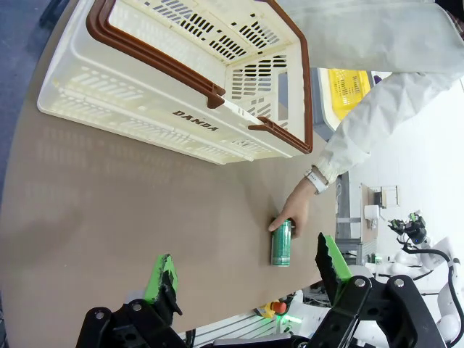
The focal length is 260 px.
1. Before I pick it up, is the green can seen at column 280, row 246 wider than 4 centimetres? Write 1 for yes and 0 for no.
1
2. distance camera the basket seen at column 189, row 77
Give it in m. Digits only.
0.229
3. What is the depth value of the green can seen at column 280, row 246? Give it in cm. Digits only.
66.6
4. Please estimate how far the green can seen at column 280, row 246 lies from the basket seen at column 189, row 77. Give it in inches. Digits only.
21.3
